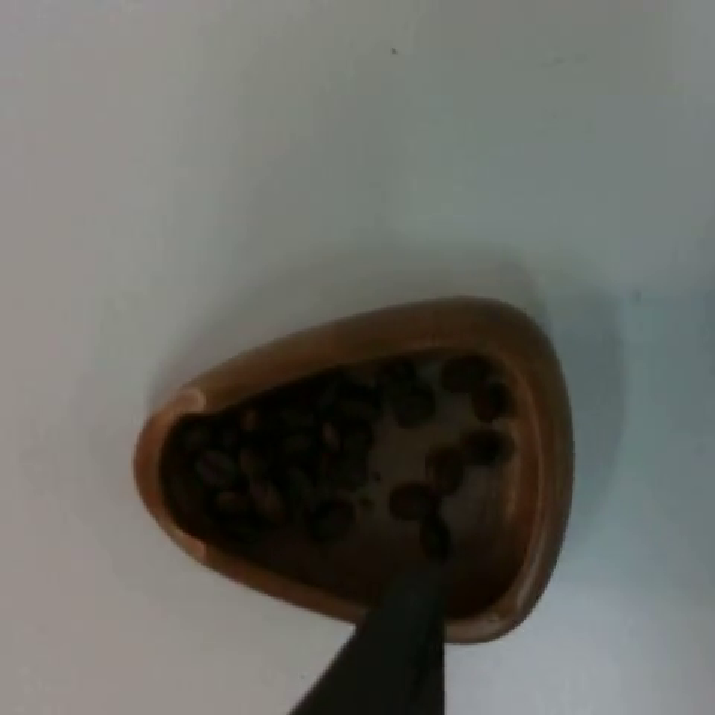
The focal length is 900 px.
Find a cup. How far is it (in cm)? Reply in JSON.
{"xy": [365, 462], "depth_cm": 21.5}
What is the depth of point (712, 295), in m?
0.213
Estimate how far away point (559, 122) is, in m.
0.208
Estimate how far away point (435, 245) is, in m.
0.212
